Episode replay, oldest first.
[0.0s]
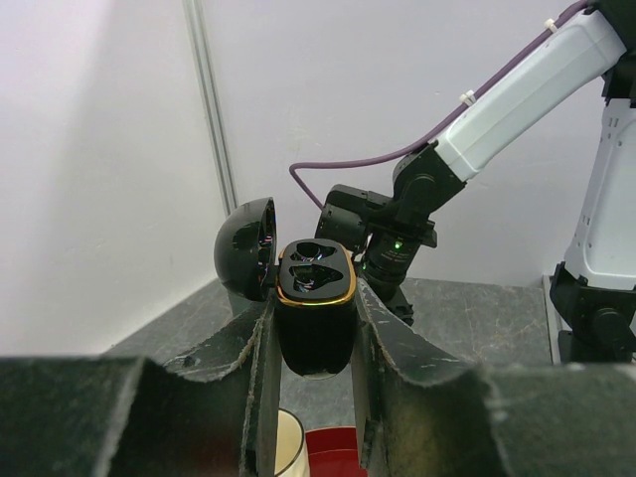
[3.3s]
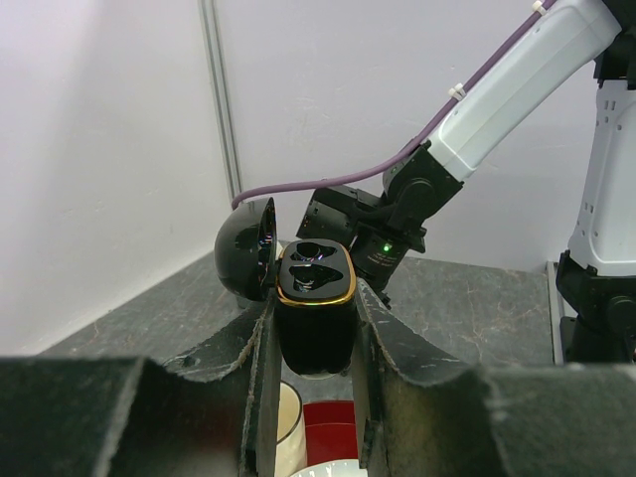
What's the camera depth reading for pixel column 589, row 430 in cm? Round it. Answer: 3
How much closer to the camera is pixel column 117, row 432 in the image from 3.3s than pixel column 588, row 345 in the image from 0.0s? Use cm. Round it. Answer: 41
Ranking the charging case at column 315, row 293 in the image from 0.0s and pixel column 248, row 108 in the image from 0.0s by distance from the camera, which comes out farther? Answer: pixel column 248, row 108 in the image from 0.0s
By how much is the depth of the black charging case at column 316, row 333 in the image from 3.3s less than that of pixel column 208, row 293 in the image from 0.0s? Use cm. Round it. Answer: 75
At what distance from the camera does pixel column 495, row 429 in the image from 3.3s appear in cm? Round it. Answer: 3
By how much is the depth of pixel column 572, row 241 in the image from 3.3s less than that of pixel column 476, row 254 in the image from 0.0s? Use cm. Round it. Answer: 36
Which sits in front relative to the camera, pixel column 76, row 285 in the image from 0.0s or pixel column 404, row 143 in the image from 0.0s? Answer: pixel column 76, row 285 in the image from 0.0s
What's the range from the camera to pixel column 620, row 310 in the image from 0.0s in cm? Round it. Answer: 41
